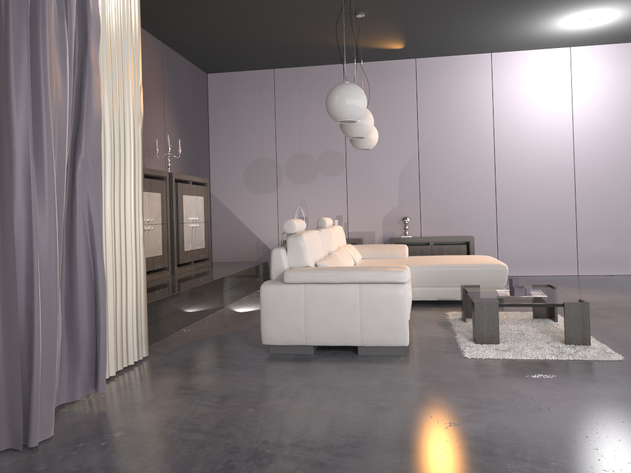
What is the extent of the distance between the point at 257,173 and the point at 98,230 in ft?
17.2

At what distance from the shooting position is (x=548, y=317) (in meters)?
4.30

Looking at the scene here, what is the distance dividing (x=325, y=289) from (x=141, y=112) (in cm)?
163

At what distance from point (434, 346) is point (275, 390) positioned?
50.1 inches

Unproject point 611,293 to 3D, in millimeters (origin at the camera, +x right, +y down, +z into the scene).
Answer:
(3023, 857, 5573)

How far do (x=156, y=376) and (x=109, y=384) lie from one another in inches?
9.7

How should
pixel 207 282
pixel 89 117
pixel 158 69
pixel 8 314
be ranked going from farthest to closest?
pixel 158 69 > pixel 207 282 > pixel 89 117 > pixel 8 314

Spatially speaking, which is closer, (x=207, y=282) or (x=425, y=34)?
(x=207, y=282)

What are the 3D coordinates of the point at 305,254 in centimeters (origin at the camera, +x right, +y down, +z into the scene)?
(-6, 31, 370)

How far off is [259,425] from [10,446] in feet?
3.15

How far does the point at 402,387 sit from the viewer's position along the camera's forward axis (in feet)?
8.99

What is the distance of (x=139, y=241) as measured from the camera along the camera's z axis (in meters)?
3.39

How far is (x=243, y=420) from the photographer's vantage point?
7.74 feet

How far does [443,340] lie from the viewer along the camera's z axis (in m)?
3.72

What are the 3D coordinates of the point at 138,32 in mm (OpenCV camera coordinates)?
(-1130, -1127, 3482)

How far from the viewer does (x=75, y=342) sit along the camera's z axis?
2591 mm

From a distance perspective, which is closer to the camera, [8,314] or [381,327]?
[8,314]

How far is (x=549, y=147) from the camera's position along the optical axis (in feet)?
23.6

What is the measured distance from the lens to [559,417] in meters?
2.29

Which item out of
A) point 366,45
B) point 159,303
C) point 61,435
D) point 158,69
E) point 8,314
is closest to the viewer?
point 8,314

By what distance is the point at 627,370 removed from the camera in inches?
115

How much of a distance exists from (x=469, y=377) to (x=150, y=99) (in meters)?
4.74

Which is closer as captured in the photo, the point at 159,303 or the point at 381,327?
the point at 381,327
